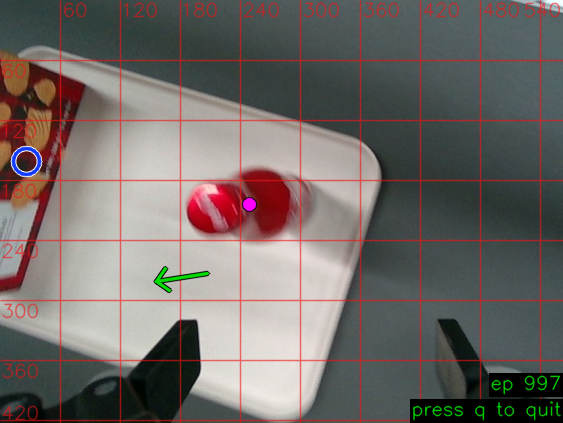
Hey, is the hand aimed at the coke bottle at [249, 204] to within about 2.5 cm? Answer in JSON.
{"answer": false}
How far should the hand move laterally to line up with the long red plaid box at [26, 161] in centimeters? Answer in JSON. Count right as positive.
{"right_cm": -26.6}
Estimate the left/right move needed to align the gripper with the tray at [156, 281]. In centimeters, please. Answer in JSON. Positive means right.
{"right_cm": -16.6}
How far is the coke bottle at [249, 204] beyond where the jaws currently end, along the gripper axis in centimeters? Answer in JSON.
{"answer_cm": 7.7}
